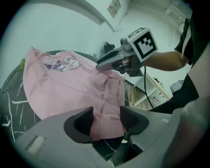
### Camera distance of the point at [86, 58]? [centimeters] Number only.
33.6

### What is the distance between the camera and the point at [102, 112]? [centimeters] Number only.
11.2

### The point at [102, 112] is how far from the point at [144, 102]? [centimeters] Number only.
196.1

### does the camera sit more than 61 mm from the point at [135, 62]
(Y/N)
Y

